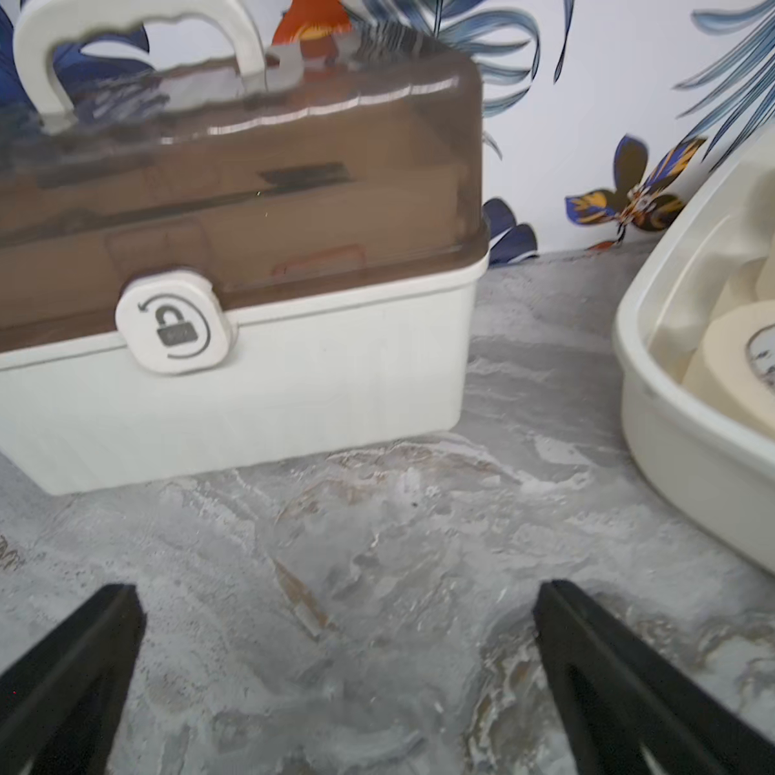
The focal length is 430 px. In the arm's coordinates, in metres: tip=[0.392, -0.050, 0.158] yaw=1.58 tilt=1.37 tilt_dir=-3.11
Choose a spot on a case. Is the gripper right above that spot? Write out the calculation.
Case: pixel (196, 416)
Going straight down, the gripper lands at: (380, 772)
Offset right in the picture ≈ -0.098 m
Offset up in the picture ≈ 0.148 m
Picture right, in the arm's axes = (cos(yaw), sin(yaw)) = (cos(1.58), sin(1.58)) = (-0.009, 1.000)
Picture up, in the arm's axes = (-sin(yaw), cos(yaw)) = (-1.000, -0.009)
Move = offset right × picture right + offset up × picture up = -0.098 × (-0.009, 1.000) + 0.148 × (-1.000, -0.009) = (-0.147, -0.099) m
Goal = tip + move = (0.392, -0.050) + (-0.147, -0.099) = (0.245, -0.149) m
Length of the move = √((-0.147)² + (-0.099)²) = 0.177 m
Lined up (within 0.02 m)? 0.177 ≥ 0.02, so no
